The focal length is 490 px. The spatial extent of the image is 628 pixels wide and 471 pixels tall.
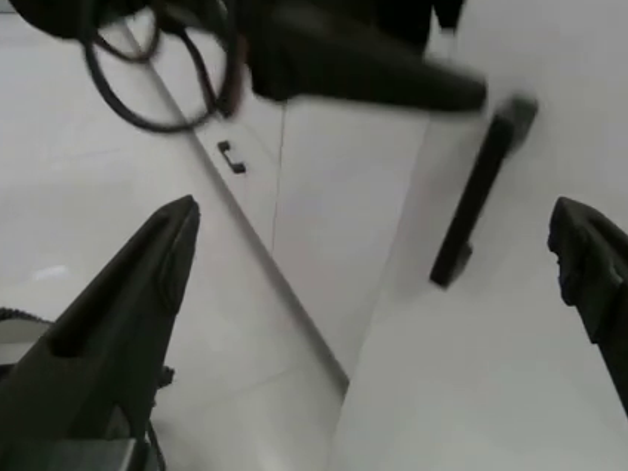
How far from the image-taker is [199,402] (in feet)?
2.653

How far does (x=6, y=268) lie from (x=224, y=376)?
50.2cm

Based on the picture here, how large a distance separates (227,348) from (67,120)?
0.877 meters

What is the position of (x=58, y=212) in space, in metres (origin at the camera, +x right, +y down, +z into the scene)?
(-0.567, -0.052, 1.099)

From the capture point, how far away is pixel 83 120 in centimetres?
135.9

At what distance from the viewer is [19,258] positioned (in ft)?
3.279

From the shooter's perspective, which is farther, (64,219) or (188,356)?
(64,219)

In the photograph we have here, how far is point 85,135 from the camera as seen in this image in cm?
130.9

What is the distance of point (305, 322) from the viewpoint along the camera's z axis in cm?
92.7

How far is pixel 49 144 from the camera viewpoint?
1272 millimetres

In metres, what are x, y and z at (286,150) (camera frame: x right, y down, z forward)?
(-0.042, -0.130, 0.733)

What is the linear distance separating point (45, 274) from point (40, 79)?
831 mm

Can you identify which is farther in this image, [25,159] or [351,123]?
[25,159]

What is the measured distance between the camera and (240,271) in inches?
39.70

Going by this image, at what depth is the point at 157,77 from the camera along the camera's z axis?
1566mm

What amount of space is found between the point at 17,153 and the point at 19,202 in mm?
199

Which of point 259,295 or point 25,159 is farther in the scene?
point 25,159

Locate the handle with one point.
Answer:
(479, 193)
